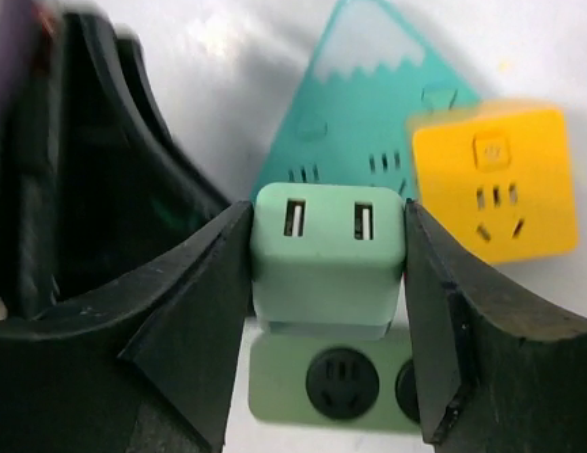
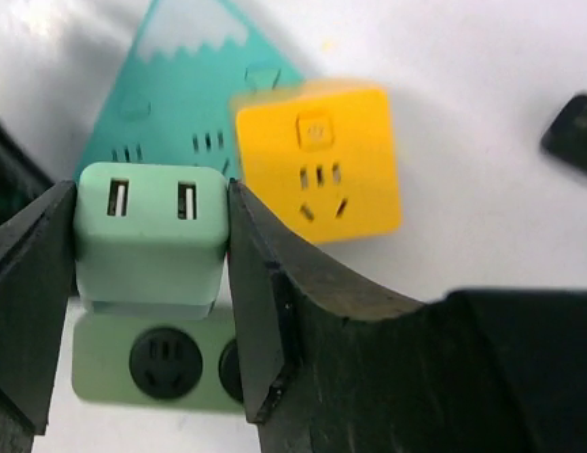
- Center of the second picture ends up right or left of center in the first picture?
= right
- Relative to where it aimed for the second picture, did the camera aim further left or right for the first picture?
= left
